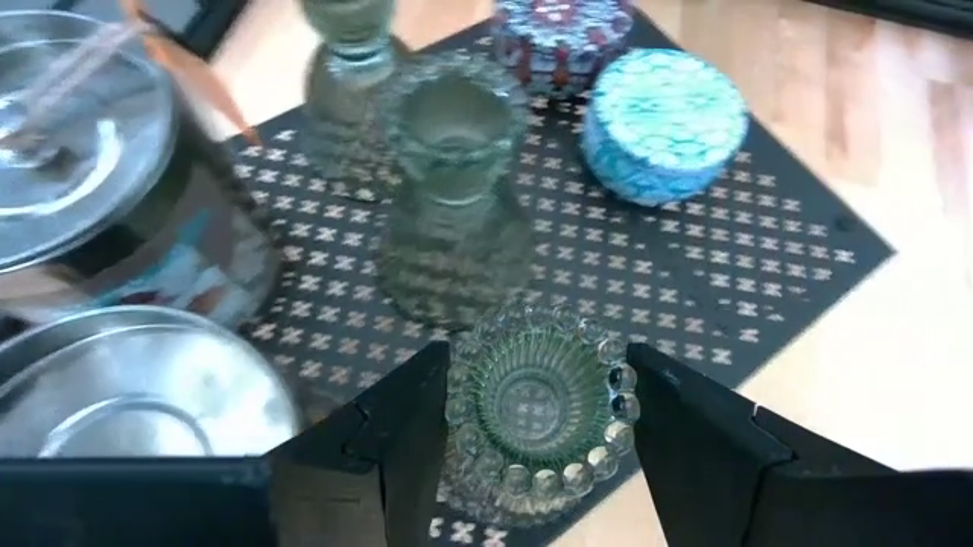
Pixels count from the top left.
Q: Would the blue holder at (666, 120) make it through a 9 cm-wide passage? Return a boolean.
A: true
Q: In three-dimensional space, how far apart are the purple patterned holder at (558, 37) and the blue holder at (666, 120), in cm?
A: 5.8 cm
